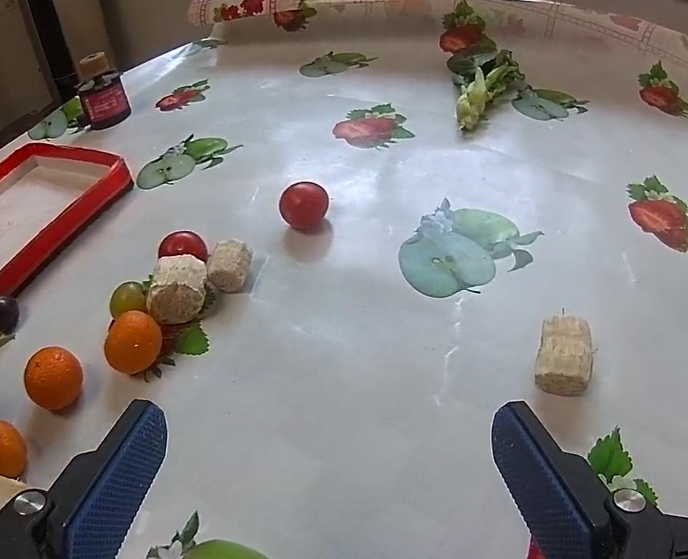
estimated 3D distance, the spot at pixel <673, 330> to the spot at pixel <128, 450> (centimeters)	27.9
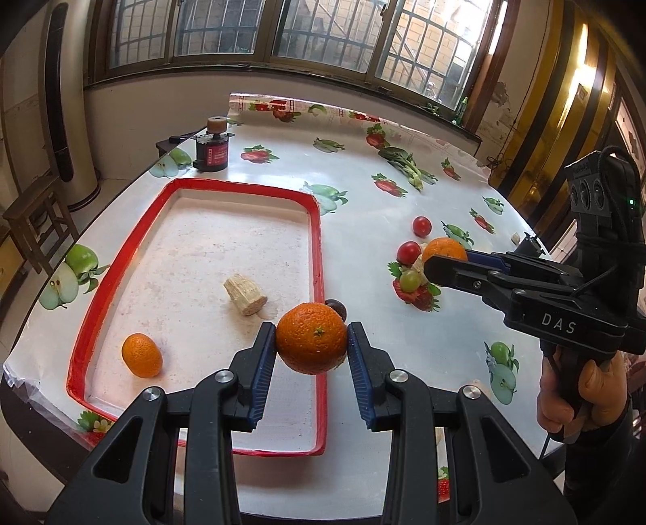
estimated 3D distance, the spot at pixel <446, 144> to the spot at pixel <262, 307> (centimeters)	74.6
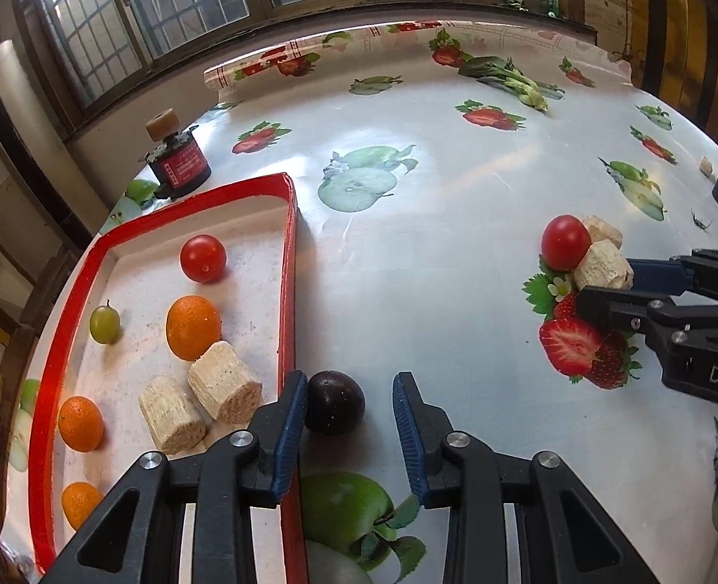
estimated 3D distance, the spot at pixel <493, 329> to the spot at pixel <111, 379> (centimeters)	24.3
